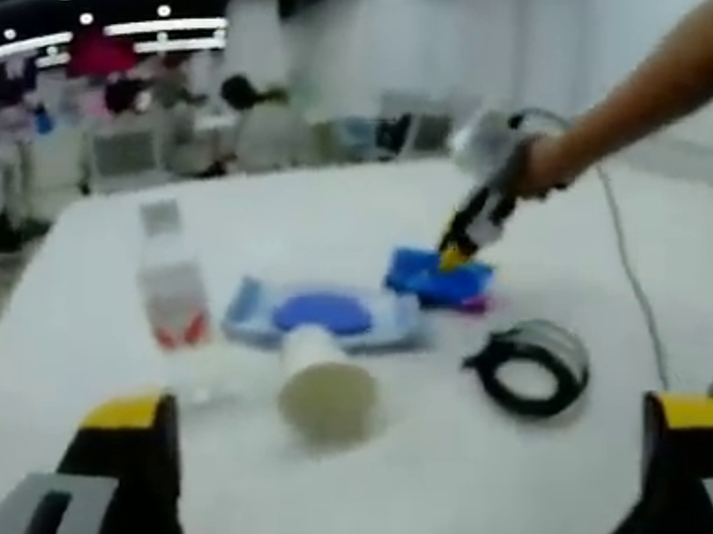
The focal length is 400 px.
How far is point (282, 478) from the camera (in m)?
0.233
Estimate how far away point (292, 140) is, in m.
2.578
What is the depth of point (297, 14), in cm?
560.1
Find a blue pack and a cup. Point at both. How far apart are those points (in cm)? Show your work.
Blue pack: pixel (441, 279), depth ~ 50.3 cm
Cup: pixel (329, 391), depth ~ 26.9 cm
Offset across the image ~ 11.4 cm
Depth offset = 50.3 - 26.9 = 23.4 cm
Total distance = sqrt(offset across the image**2 + depth offset**2) = sqrt(11.4**2 + 23.4**2) = 26.0 cm
